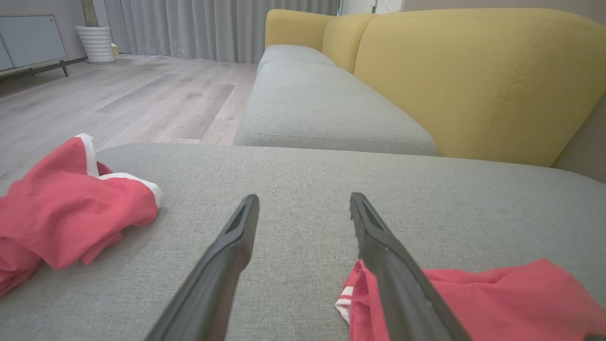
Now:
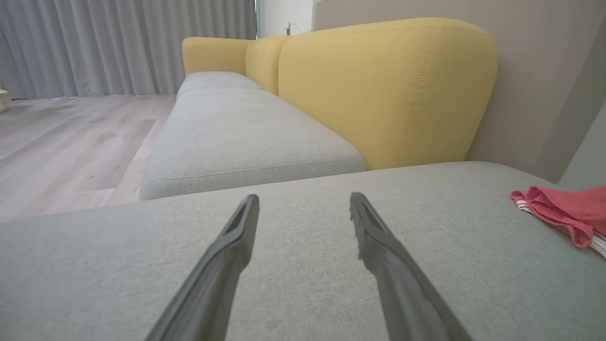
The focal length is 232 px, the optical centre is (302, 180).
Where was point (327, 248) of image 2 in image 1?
[406, 205]
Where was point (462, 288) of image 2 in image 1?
[526, 260]
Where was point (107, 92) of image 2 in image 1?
[194, 55]
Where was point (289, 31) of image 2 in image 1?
[374, 9]
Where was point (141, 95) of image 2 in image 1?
[222, 61]
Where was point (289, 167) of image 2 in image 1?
[364, 142]
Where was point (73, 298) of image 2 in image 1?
[217, 196]
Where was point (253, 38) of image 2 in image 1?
[334, 13]
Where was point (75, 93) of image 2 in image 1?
[169, 53]
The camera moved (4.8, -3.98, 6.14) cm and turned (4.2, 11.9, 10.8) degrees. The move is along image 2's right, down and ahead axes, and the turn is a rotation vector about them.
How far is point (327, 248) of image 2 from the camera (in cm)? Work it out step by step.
Same point in image 1: (406, 205)
Lens distortion: small
Corrected for the turn = (406, 205) rotated by (-4.2, -11.9, -10.8) degrees = (357, 206)
Disparity in y = 206 − 248 = -42 px
Pixels from centre = 206 − 180 = 26 px
Depth = (focal length × move down − pixels from centre × move ahead) ÷ disparity = (232 × (-3.98) − 26 × 6.14) ÷ (-42) = (-923.36 − 159.64) ÷ (-42) = -1083 ÷ (-42) = 25.8 cm
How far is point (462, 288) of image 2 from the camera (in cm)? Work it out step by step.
Same point in image 1: (526, 260)
Lens distortion: too large to triangulate
Depth ≈ 21.5 cm
